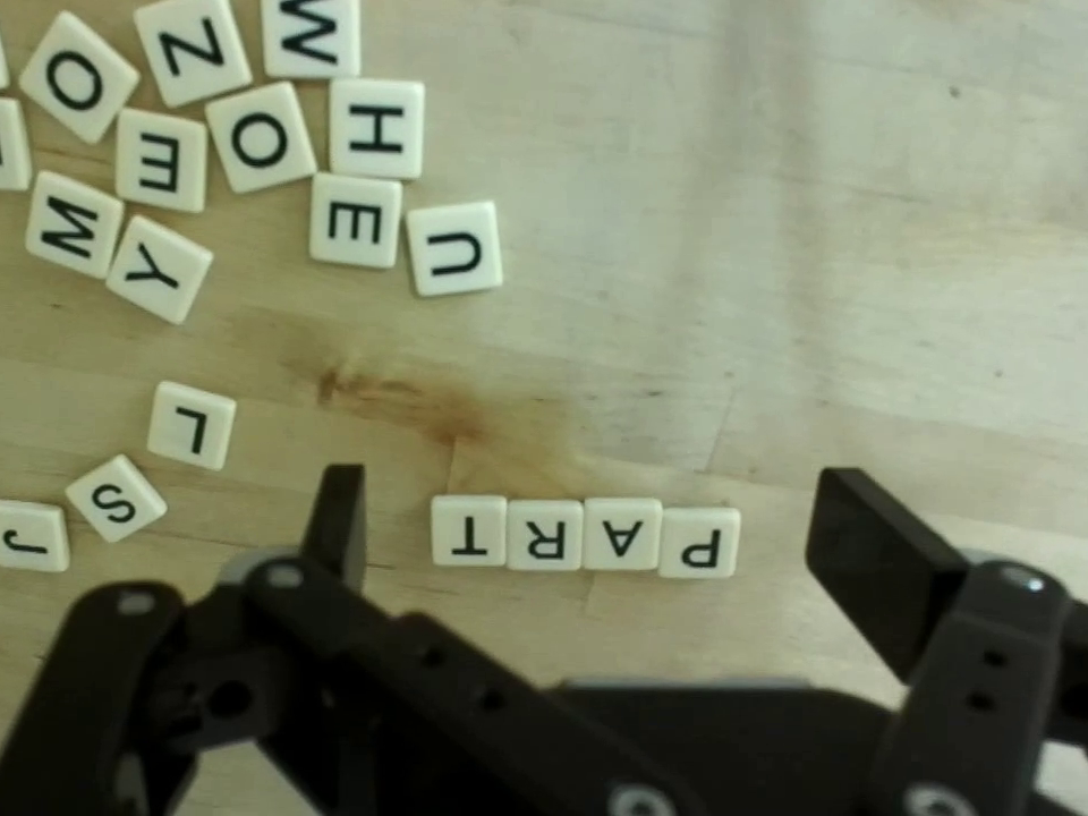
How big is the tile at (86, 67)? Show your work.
Physical size ≈ 1.9 cm
Edge pixels: (50, 113), (107, 42)
Size in the image = √((107 - 50)² + (113 - 42)²) = 91 px
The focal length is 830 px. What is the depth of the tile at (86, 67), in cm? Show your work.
Depth = focal length × physical size / size in the image = 830 × 1.9 / 91 = 17.3 cm
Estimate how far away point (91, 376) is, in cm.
20.0
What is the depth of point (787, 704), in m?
0.093
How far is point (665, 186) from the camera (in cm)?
17.3
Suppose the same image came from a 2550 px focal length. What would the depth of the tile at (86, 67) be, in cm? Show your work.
Depth = focal length × physical size / size in the image = 2550 × 1.9 / 91 = 53.2 cm
